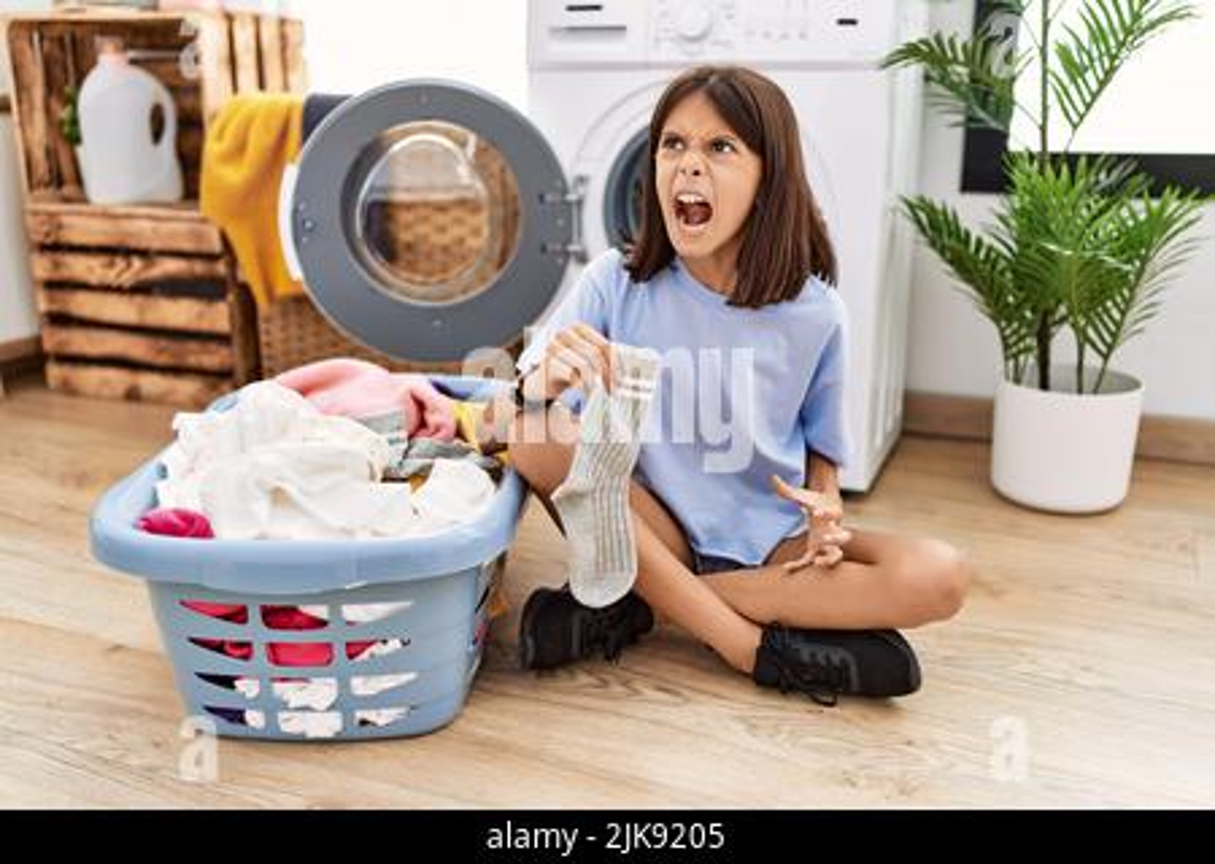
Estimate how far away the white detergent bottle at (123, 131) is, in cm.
238.1
